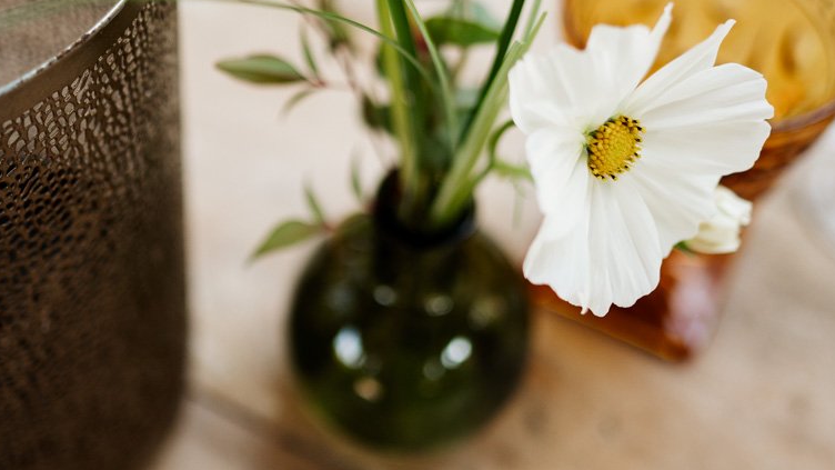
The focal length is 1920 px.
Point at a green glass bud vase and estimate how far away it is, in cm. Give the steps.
Pixel: (409, 329)
Opposite edges: (382, 186), (435, 449)
Apparent span = sqrt((435 - 382)^2 + (449 - 186)^2) = 268 px
Physical span: about 8.4 cm
Distance = focal length * physical span / apparent span = 1920 * 8.4 / 268 = 60.2 cm
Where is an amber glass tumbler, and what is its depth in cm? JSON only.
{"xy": [766, 37], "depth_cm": 60.5}
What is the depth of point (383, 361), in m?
0.59
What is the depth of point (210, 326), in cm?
64.7
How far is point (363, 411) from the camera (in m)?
0.60
